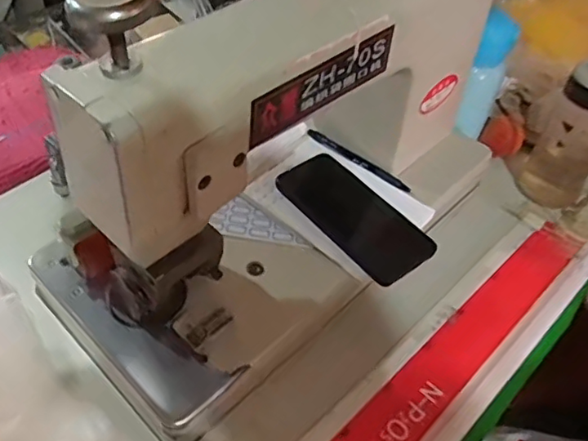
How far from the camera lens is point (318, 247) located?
58.3 cm

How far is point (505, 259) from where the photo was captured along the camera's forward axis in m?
0.671

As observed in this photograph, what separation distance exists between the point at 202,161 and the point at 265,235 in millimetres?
215

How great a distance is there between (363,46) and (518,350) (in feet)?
1.096

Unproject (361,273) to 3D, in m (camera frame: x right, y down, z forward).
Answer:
(0.061, 0.050, 0.566)

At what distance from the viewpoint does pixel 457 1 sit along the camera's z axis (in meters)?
0.616

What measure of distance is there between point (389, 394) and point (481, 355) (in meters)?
0.108

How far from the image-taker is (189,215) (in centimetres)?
41.1

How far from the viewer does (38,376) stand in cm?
50.4

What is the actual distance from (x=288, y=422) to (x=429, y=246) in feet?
0.703

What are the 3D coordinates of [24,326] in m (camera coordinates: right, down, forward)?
(-0.265, 0.105, 0.541)

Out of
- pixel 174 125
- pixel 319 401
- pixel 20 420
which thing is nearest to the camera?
pixel 174 125

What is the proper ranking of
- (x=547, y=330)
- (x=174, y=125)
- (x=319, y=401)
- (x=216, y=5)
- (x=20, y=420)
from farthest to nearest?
(x=216, y=5), (x=547, y=330), (x=319, y=401), (x=20, y=420), (x=174, y=125)

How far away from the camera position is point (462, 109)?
758 millimetres

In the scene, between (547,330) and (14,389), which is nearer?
(14,389)

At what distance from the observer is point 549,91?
31.87 inches

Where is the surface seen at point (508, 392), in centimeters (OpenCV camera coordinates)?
(19.6, 16.0, 58.4)

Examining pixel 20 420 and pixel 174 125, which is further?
pixel 20 420

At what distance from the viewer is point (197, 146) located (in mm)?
375

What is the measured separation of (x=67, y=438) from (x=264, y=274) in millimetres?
225

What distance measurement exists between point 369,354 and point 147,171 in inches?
12.08

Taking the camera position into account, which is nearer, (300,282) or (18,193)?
(300,282)

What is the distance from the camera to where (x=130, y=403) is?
1.678 ft
